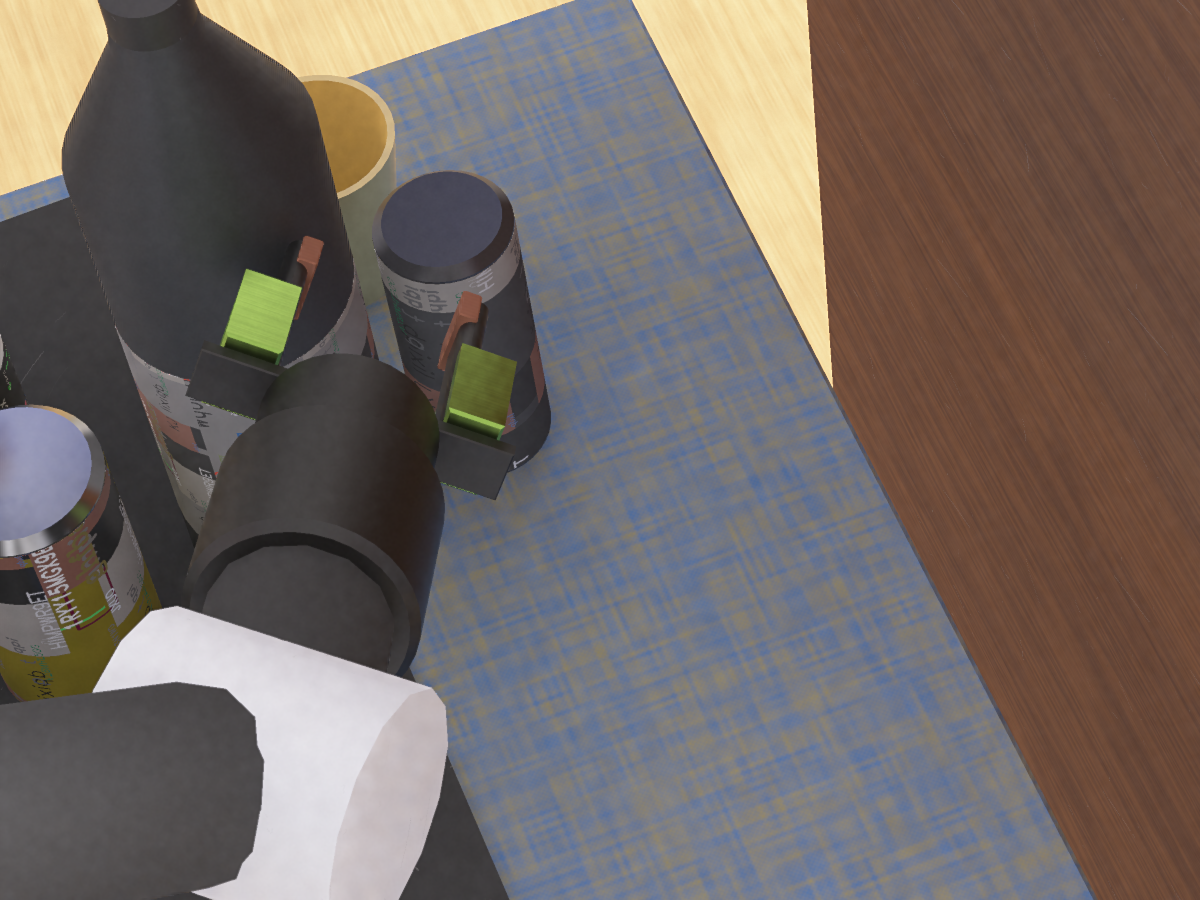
<question>Give the 3D distance separating the point at (744, 326) and the can seen at (62, 557). Answer in feet. Digits only.</question>
<answer>1.0</answer>
<question>From where this photo was taken, how far away is the point at (502, 196)? Answer in feet. Digits only.</question>
<answer>4.1</answer>
<question>Now determine: the point at (74, 296) or the point at (139, 346), which is farther from the camera?</question>
<answer>point at (74, 296)</answer>
<question>What distance separates the can seen at (62, 557) from the camera? Answer in feet. Digits only.</question>
<answer>3.9</answer>
<question>distance from camera to the point at (442, 630)? Answer in feet. Digits only.</question>
<answer>4.3</answer>
<question>Who's closer to the camera, the point at (794, 256) or the point at (144, 595)?</question>
<answer>point at (144, 595)</answer>
<question>Check: the point at (744, 326) nearer than 11 ft to camera? Write 1 for yes and 0 for no.</question>
<answer>1</answer>
